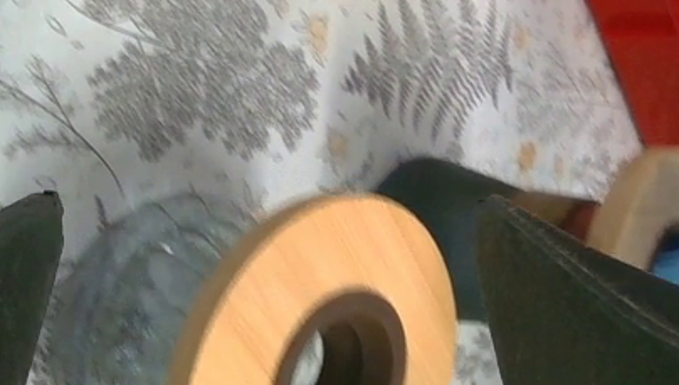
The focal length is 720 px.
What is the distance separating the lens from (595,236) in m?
0.28

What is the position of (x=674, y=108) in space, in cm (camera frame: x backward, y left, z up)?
(-56.1, -25.1, 6.5)

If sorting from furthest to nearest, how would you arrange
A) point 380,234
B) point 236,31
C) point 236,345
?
point 236,31 > point 380,234 > point 236,345

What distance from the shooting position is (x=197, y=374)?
194mm

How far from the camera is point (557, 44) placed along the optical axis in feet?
1.68

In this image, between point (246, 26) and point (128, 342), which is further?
point (246, 26)

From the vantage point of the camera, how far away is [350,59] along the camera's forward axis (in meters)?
0.37

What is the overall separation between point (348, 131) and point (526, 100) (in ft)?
0.56

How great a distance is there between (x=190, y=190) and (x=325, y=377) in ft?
0.34

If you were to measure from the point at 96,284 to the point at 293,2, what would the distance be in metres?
0.16

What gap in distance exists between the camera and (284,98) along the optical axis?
1.126 feet

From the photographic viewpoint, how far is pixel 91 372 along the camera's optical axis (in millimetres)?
254

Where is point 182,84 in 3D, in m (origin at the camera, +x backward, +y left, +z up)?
(-0.301, 0.067, 0.046)

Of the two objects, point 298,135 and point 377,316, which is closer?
point 377,316

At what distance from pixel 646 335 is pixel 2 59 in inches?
9.13

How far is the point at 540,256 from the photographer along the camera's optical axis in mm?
118

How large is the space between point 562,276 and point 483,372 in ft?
1.33

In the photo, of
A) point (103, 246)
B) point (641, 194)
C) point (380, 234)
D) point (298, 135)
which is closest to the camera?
point (380, 234)

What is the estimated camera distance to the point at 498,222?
0.14 m

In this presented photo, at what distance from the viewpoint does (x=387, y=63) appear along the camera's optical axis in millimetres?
391

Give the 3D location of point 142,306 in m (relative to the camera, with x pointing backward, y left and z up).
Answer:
(-0.250, 0.069, -0.039)

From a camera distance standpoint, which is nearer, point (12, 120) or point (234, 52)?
point (12, 120)

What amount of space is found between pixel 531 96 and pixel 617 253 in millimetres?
235
